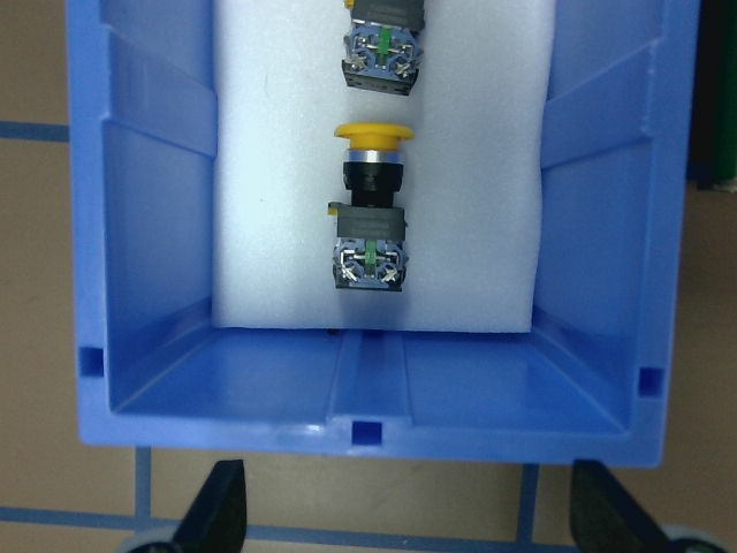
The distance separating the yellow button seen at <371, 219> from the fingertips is 4.9 inches.
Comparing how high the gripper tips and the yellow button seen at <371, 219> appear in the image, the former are lower.
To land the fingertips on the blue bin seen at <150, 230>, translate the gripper 4.0 inches to the left, 2.8 inches up and 2.3 inches forward.
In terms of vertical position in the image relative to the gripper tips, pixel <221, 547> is further down.
